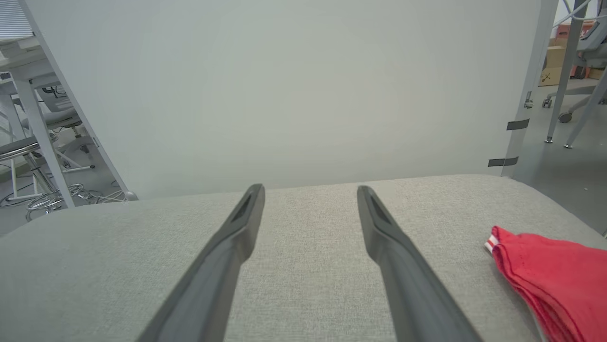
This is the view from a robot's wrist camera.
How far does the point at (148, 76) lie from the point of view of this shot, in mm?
610
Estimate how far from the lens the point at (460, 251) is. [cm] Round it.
26
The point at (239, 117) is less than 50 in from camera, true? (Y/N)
Y
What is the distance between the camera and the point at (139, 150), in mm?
744
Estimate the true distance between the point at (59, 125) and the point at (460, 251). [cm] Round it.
303
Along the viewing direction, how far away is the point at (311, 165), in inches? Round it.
26
